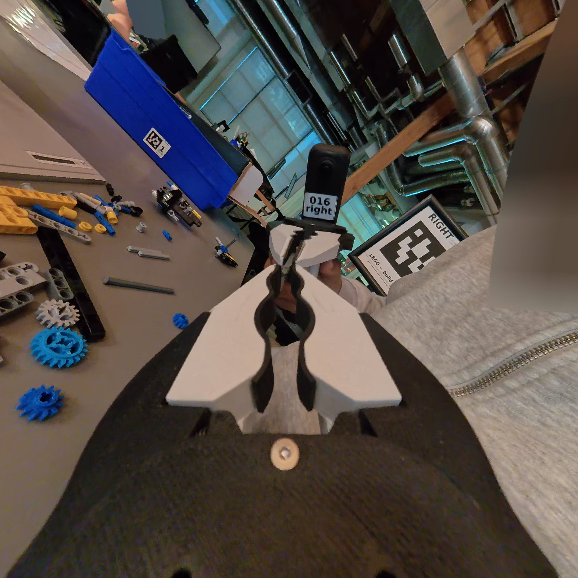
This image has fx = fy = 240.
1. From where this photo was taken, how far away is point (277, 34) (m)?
It's about 4.671 meters away.
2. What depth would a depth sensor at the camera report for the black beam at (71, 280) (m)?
About 0.146 meters.
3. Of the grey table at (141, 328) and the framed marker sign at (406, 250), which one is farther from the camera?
the framed marker sign
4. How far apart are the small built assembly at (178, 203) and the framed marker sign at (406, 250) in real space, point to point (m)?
Estimated: 0.680 meters.
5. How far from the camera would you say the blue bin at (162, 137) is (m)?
It's roughly 0.441 meters from the lens.
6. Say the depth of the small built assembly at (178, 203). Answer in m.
Somewhere near 0.355 meters.
